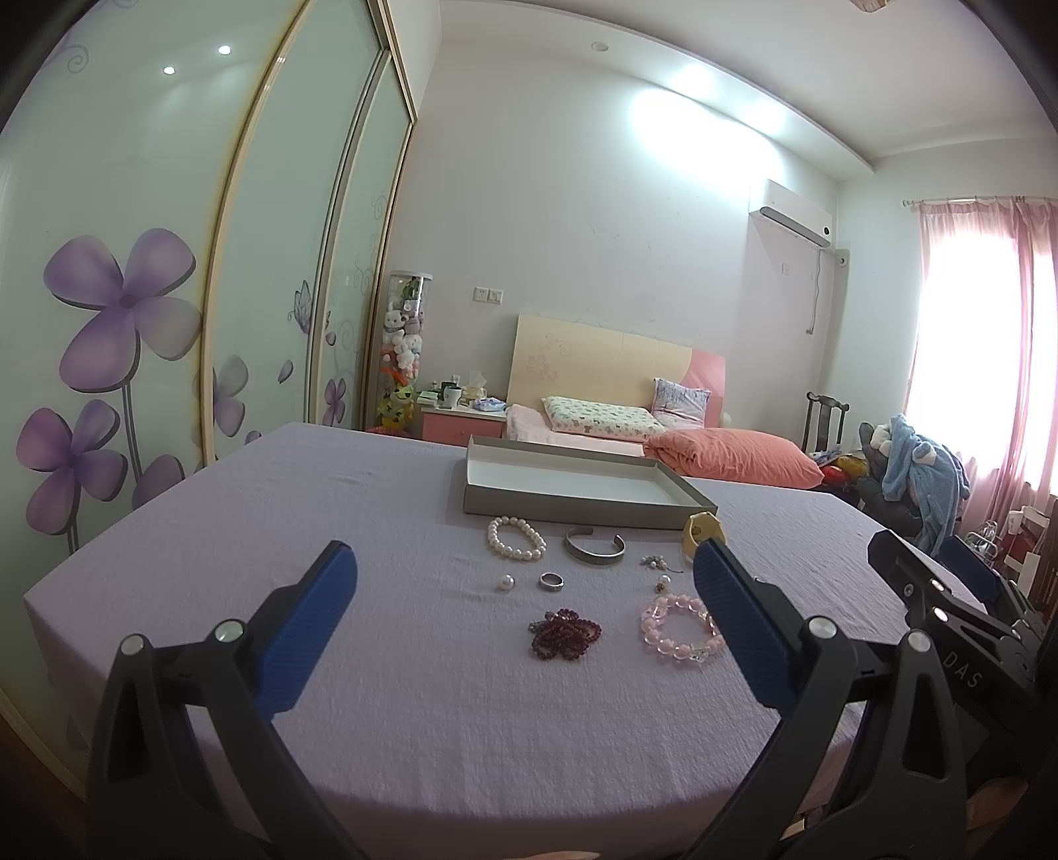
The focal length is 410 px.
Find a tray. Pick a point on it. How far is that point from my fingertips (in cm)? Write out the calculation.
Where the fingertips would meet: at (526, 537), depth ≈ 13.1 cm
Tray: at (530, 479), depth ≈ 58.4 cm
Forward = object depth - fingertip depth = 58.4 - 13.1 = 45.3 cm
Right of the fingertips ≈ 0.5 cm
Down from the fingertips ≈ 3.3 cm
Distance = √(forward² + right² + down²) = √(45.3² + 0.5² + 3.3²) = 45.4 cm
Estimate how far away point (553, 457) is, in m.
0.656
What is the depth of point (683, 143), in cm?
223.7
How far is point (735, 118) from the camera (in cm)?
217.0
